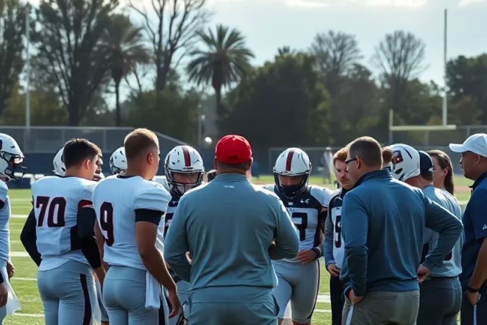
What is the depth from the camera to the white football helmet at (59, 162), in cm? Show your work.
Edge pixels: (60, 148), (61, 176)
Physical size parallel to the image plane: about 22.1 cm
Apparent size = sqrt((61 - 60)^2 + (176 - 148)^2) = 28 px
Focal length: about 1790 px
Depth = focal length * physical size / apparent size = 1790 * 22.1 / 28 = 1412.8 cm
